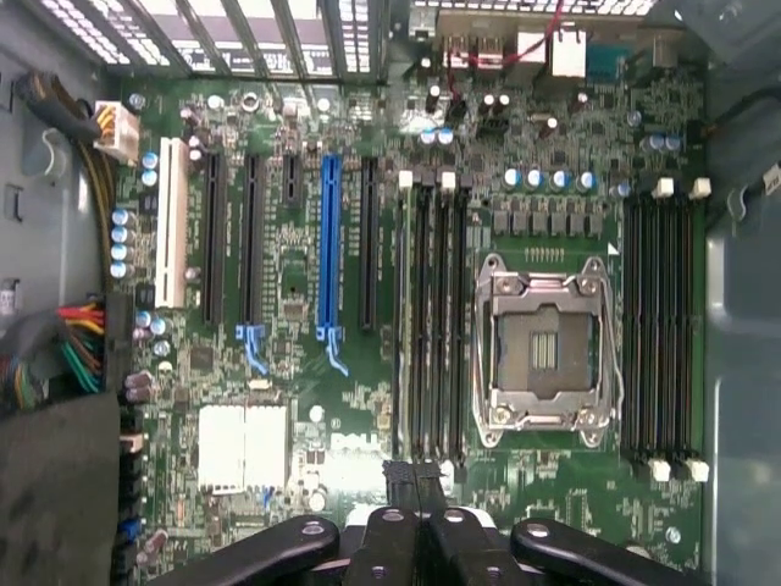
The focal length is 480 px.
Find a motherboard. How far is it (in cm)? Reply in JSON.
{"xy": [437, 267], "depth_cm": 25.8}
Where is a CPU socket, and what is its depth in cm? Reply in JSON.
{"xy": [543, 344], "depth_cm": 25.8}
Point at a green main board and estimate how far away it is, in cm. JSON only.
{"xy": [538, 475], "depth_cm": 25.9}
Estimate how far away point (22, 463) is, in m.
0.167
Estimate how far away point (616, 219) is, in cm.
26.3
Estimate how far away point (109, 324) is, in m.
0.232
